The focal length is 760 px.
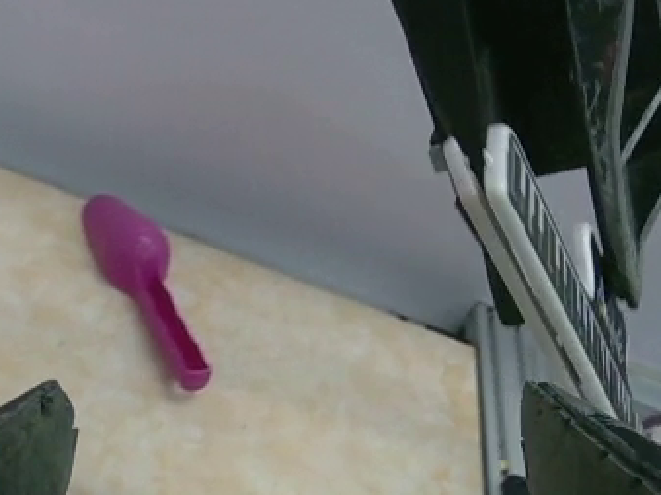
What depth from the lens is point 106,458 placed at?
1.659 feet

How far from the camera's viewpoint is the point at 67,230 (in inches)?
25.72

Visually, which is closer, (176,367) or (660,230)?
(176,367)

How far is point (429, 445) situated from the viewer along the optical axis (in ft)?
2.083

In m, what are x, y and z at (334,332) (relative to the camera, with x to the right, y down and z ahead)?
(0.003, 0.078, 0.694)

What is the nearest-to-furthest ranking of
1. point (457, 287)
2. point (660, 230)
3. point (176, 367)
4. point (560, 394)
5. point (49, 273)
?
1. point (560, 394)
2. point (176, 367)
3. point (49, 273)
4. point (660, 230)
5. point (457, 287)

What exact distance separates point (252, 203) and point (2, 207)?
231 mm

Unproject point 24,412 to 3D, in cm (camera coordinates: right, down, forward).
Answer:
(-5.1, 2.8, 12.3)

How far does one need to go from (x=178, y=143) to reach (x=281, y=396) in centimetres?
26.4

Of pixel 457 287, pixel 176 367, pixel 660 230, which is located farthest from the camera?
pixel 457 287

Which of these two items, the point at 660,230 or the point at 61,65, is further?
the point at 660,230

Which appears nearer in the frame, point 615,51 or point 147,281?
point 615,51

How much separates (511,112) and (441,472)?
43.9cm

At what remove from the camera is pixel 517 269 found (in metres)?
0.136

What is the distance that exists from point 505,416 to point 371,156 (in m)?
0.268

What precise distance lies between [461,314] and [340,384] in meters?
0.222

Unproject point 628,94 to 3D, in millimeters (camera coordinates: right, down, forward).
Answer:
(83, -42, 220)

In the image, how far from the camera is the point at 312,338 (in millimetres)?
675

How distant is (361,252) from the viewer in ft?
2.550

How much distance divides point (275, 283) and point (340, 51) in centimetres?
21.4

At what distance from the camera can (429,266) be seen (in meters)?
0.784

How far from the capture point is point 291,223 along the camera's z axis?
76.2 centimetres

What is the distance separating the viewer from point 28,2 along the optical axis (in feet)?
2.133
